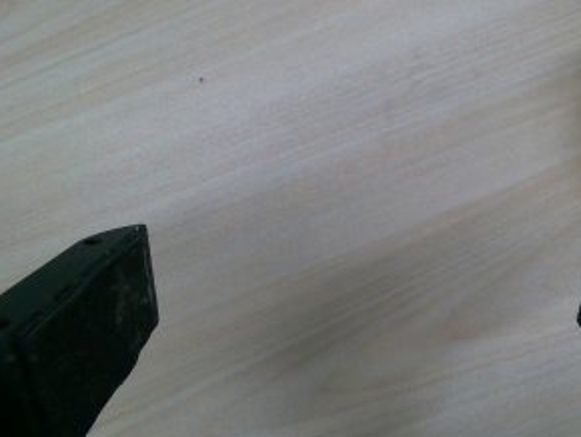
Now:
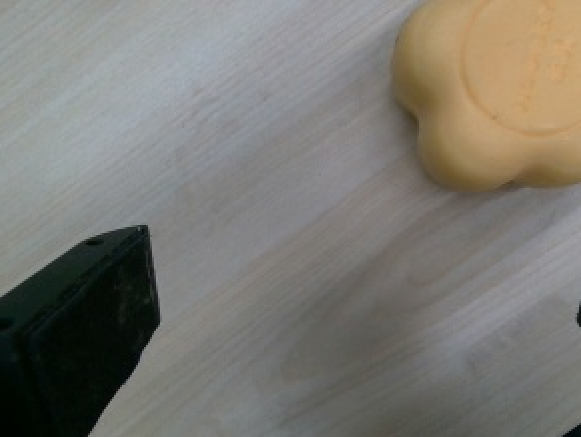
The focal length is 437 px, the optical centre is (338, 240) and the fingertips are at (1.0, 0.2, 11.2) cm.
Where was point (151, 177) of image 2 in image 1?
[357, 119]
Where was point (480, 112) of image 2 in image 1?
out of view
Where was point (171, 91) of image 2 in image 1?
[392, 50]
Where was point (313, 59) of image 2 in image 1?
[525, 53]
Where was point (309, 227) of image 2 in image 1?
[495, 196]
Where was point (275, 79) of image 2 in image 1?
[488, 62]
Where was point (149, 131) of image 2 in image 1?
[365, 79]
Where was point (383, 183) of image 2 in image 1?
[570, 171]
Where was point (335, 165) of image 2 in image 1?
[529, 146]
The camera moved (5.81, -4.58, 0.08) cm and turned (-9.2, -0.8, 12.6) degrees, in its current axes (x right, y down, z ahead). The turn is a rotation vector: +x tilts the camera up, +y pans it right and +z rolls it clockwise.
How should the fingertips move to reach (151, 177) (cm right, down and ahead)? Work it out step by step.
Same point in image 1: (357, 119)
Lens distortion: small
Without the rotation = (357, 119) rotated by (9.2, 0.8, -12.6) degrees = (328, 38)
Disparity in x = 328 - 151 = 177 px
Pixels from centre = 328 - 338 = -10 px
Depth = (focal length × move right - pixels from centre × move ahead) / disparity = (437 × 5.81 - (-10) × 0.08) / 177 = (2538.97 - (-0.8)) / 177 = 2539.77 / 177 = 14.3 cm
Right of the camera = (x - centre x) × depth / focal length = (151 - 338) × 14.3 / 437 = -6.1 cm
Down from the camera = (y - centre y) × depth / focal length = (177 - 240) × 14.3 / 437 = -2.1 cm
From the fingertips = (right, down, depth) - fingertips = (-6.1, -2.1, 14.3) - (1.0, 0.2, 11.2) = (-7.1, -2.3, 3.1) cm
Would the fingertips close on that exact spot? no
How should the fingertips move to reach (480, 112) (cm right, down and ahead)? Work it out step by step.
Same point in image 1: out of view, so can't triangulate
Estimated depth ≈ 10.5 cm
Right of the camera = (x - centre x) × depth / focal length = (480 - 338) × 10.5 / 437 = 3.4 cm
Down from the camera = (y - centre y) × depth / focal length = (112 - 240) × 10.5 / 437 = -3.1 cm
From the fingertips = (right, down, depth) - fingertips = (3.4, -3.1, 10.5) - (1.0, 0.2, 11.2) = (2.4, -3.3, -0.7) cm
Would the fingertips close on that exact spot? no
